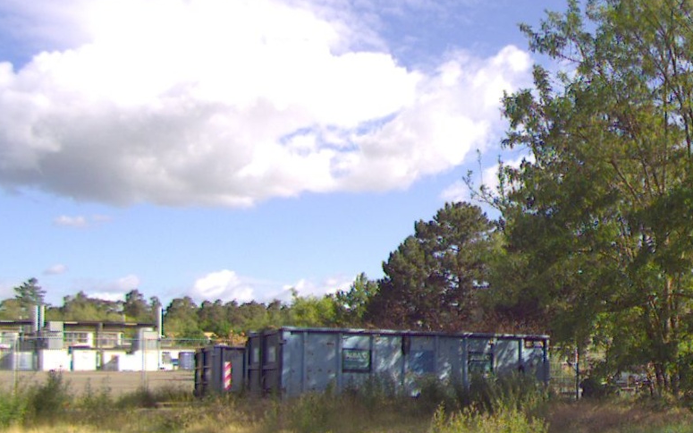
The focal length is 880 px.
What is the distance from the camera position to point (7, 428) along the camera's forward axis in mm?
14488

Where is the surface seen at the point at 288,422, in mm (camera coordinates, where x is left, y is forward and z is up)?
(932, 14539, -3208)

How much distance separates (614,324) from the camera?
56.5ft

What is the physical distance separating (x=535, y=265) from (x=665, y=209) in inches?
164

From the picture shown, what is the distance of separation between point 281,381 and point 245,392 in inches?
29.3

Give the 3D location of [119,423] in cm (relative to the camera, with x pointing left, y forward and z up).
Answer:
(354, 1481, -320)

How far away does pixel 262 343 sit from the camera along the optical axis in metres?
19.3

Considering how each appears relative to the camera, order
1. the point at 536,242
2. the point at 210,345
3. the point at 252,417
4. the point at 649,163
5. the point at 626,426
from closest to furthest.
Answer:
the point at 626,426 < the point at 252,417 < the point at 536,242 < the point at 649,163 < the point at 210,345

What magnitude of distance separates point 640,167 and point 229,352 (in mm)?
12747

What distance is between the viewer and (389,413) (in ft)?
53.4

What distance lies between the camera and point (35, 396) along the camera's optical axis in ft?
51.2

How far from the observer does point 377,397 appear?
17.6 m

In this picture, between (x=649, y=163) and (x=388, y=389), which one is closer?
(x=388, y=389)

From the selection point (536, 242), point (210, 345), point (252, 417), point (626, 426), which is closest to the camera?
point (626, 426)

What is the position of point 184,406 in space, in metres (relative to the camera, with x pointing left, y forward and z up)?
(2.79, 16.11, -3.22)

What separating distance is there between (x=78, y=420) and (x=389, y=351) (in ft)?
21.5

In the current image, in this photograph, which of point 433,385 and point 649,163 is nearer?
point 433,385

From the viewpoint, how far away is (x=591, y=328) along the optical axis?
1746cm

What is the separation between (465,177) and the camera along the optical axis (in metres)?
21.3

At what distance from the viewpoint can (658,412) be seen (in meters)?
13.7

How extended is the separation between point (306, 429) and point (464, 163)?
384 inches

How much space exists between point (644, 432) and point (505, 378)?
4.95 metres

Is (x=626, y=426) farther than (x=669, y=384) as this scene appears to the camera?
No
